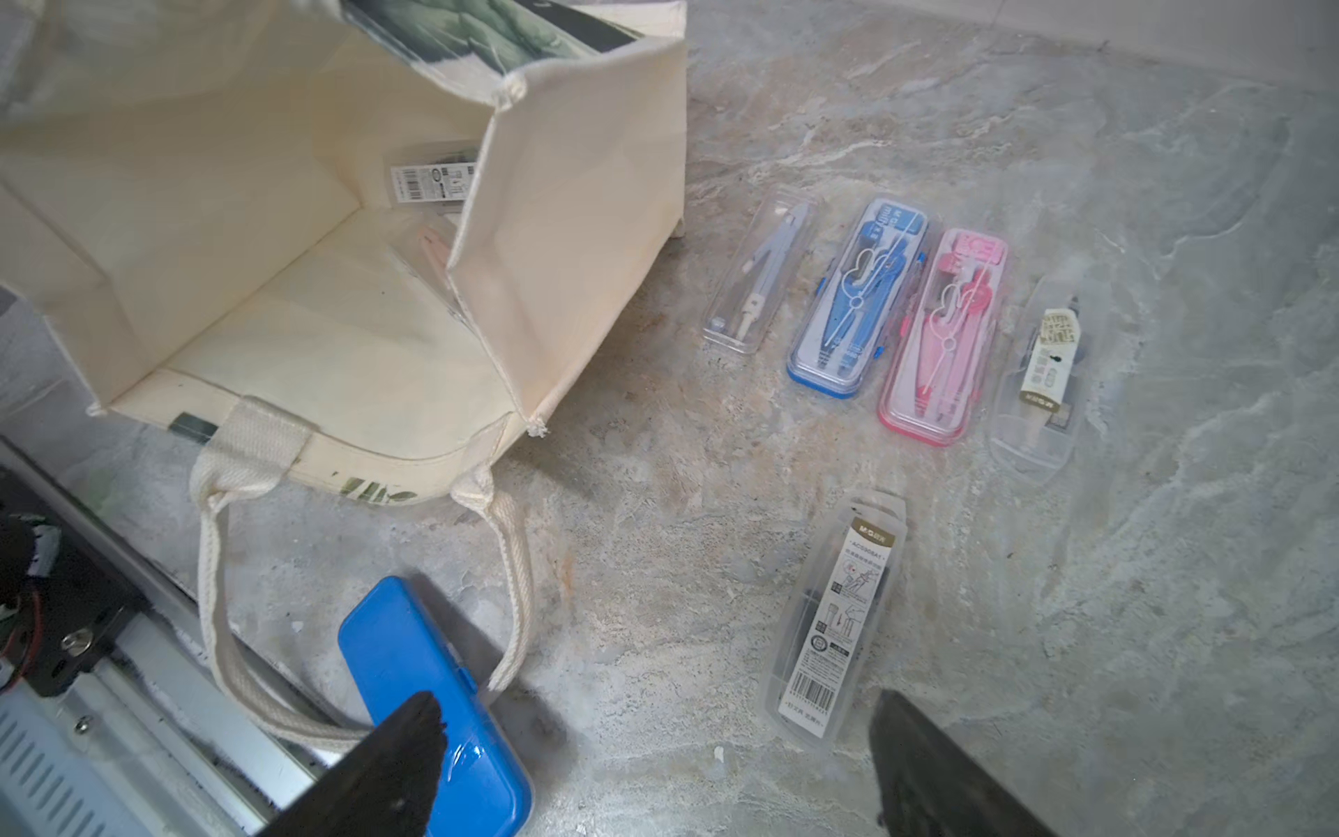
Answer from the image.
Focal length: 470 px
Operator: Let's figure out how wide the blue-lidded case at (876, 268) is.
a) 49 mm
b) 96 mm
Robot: a
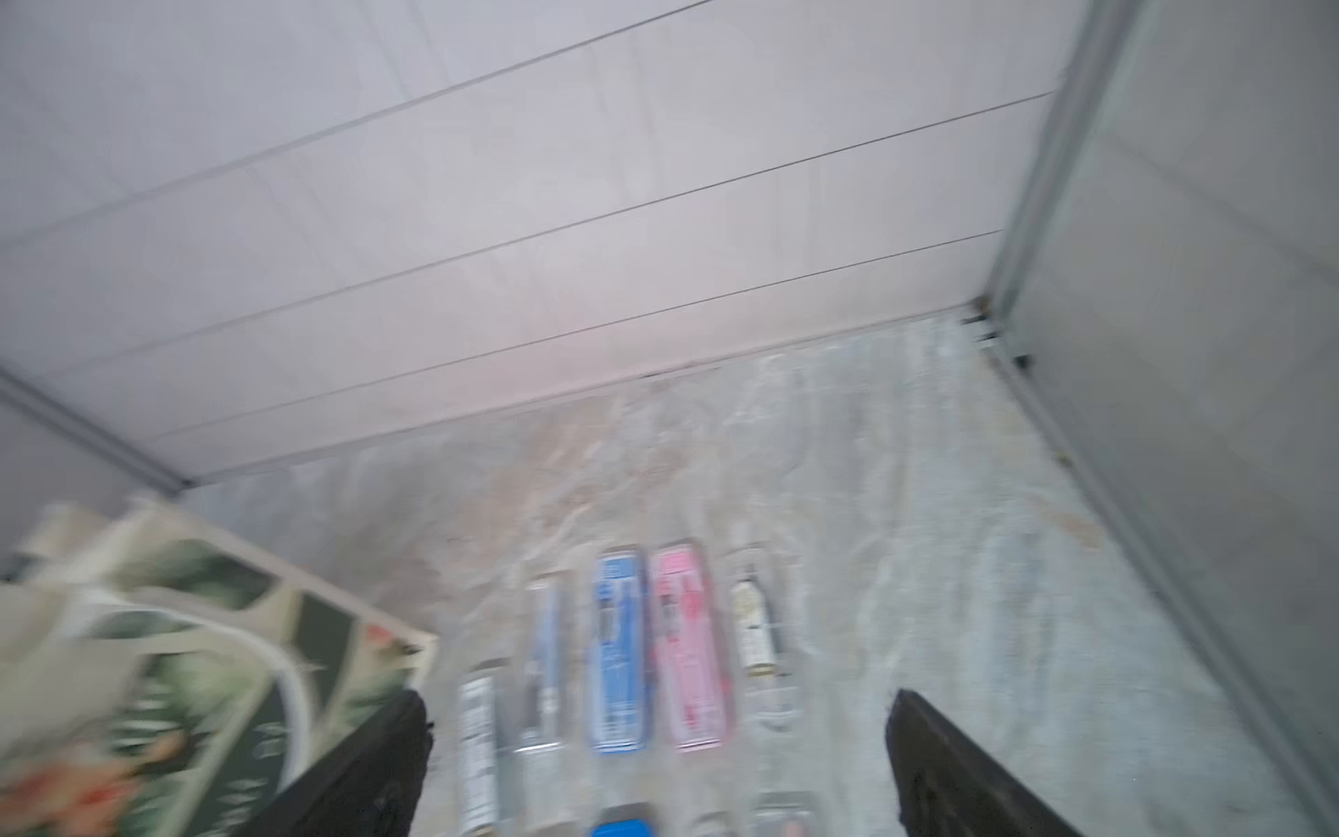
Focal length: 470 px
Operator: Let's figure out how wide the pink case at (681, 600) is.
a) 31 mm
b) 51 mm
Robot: b
